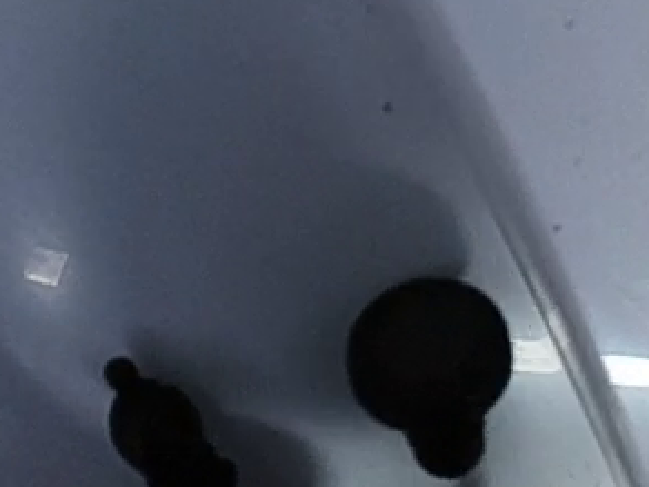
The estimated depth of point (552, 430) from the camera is 9 centimetres.
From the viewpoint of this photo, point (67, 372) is 8 centimetres away.
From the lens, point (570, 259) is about 8 centimetres away.
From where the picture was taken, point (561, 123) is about 7 centimetres away.
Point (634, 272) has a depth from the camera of 8 centimetres.
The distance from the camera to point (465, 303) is 8 centimetres.
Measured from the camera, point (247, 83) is 6 centimetres away.
